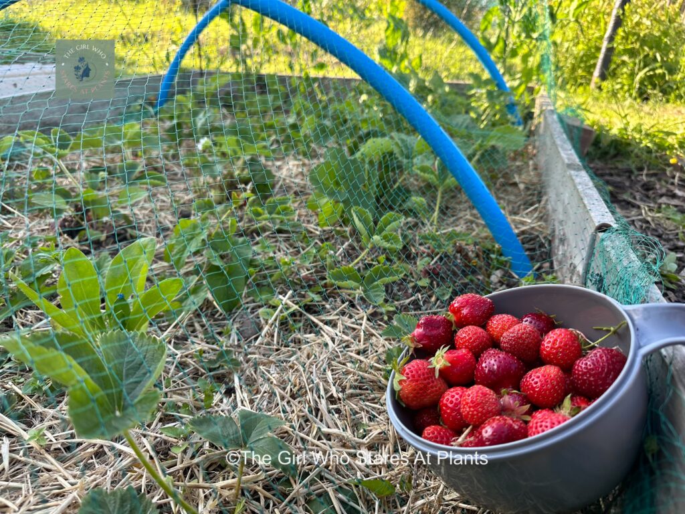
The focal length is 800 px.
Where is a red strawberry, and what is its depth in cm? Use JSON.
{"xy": [597, 371], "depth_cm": 39.1}
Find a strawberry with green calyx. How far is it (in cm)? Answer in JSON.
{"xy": [418, 384], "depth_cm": 41.4}
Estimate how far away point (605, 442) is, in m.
0.367
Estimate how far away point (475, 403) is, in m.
0.395
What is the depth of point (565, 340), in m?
0.417
